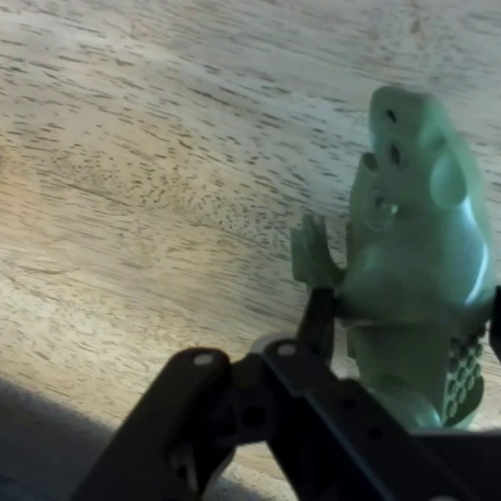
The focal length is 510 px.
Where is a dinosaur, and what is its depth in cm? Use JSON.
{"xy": [421, 257], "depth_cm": 14.1}
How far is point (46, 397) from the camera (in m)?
0.282
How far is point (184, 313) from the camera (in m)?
0.236
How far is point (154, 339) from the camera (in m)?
0.247
